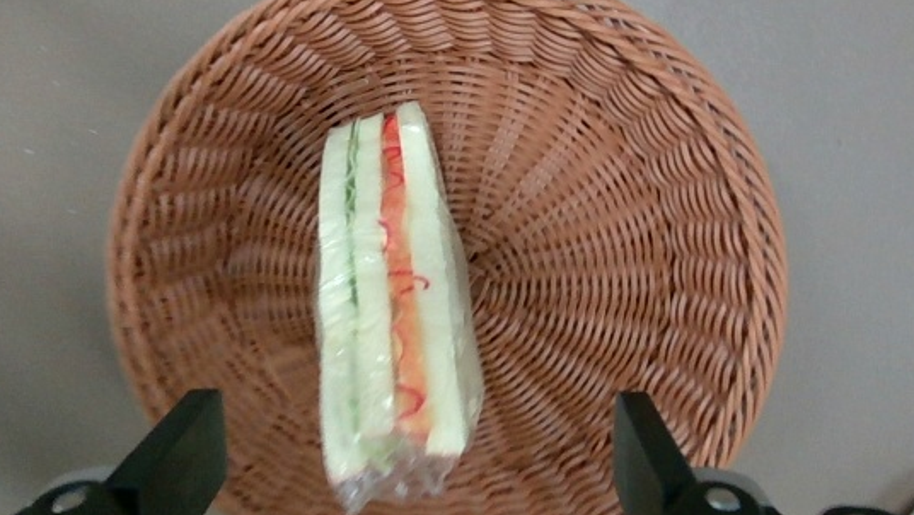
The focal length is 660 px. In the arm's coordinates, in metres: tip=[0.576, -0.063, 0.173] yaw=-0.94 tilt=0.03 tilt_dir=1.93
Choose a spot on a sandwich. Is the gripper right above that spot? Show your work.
Sandwich: pixel (393, 302)
Spot straight below the gripper: (446, 297)
Offset right in the picture ≈ -0.019 m
Offset up in the picture ≈ -0.001 m
Picture right, in the arm's axes = (cos(yaw), sin(yaw)) = (cos(-0.94), sin(-0.94)) = (0.590, -0.808)
Picture up, in the arm's axes = (-sin(yaw), cos(yaw)) = (0.808, 0.590)
Move = offset right × picture right + offset up × picture up = -0.019 × (0.590, -0.808) + (-0.001) × (0.808, 0.590) = (-0.012, 0.015) m
Target = tip + move = (0.576, -0.063) + (-0.012, 0.015) = (0.564, -0.048) m
Length of the move = √((-0.012)² + 0.015²) = 0.019 m
Lined up (within 0.02 m)? 0.019 < 0.02, so yes
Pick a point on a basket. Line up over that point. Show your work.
Basket: pixel (640, 200)
Spot straight below the gripper: (446, 297)
Offset right in the picture ≈ 0.088 m
Offset up in the picture ≈ 0.021 m
Picture right, in the arm's axes = (cos(yaw), sin(yaw)) = (cos(-0.94), sin(-0.94)) = (0.590, -0.808)
Picture up, in the arm's axes = (-sin(yaw), cos(yaw)) = (0.808, 0.590)
Move = offset right × picture right + offset up × picture up = 0.088 × (0.590, -0.808) + 0.021 × (0.808, 0.590) = (0.069, -0.059) m
Target = tip + move = (0.576, -0.063) + (0.069, -0.059) = (0.645, -0.122) m
Length of the move = √(0.069² + (-0.059)²) = 0.091 m
Lined up before moving (within 0.02 m)? 0.091 ≥ 0.02, so no
